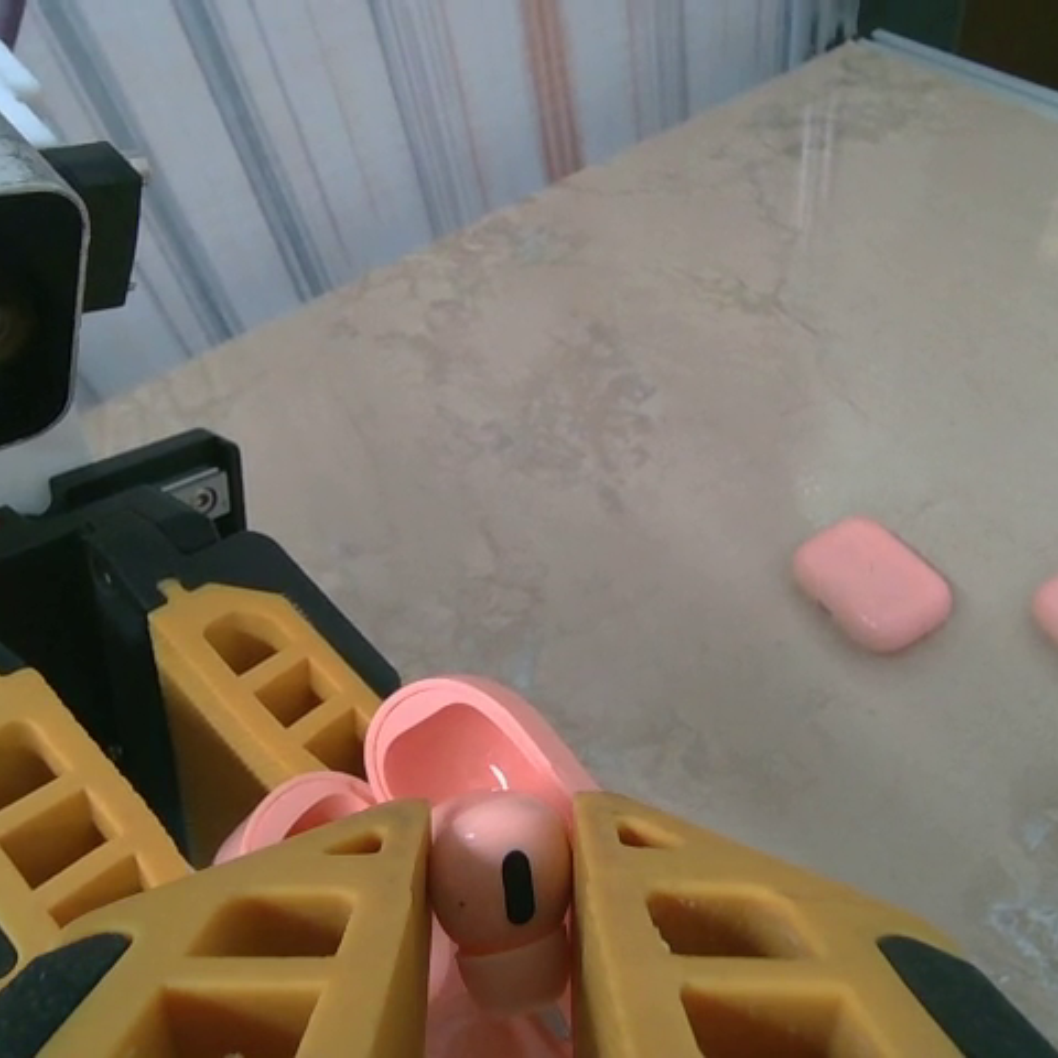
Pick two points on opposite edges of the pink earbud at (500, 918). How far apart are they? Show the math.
Physical size ~ 2.3 cm
Edges: (500, 792), (500, 1012)
Apparent size = 1012 - 792 = 220 px
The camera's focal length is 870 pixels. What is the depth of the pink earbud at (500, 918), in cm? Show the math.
Distance from the camera = focal length * physical size / apparent size = 870 * 2.3 / 220 = 9.1 cm
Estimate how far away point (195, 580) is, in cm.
13.7
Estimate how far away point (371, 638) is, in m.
0.409
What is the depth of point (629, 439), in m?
0.455
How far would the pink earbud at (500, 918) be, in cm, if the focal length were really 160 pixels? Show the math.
Distance from the camera = focal length * physical size / apparent size = 160 * 2.3 / 220 = 1.7 cm
